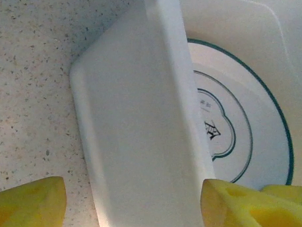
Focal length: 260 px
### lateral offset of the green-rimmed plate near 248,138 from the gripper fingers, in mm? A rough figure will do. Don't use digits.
one hundred thirteen millimetres right

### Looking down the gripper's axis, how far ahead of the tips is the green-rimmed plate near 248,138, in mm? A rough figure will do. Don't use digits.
one hundred forty millimetres

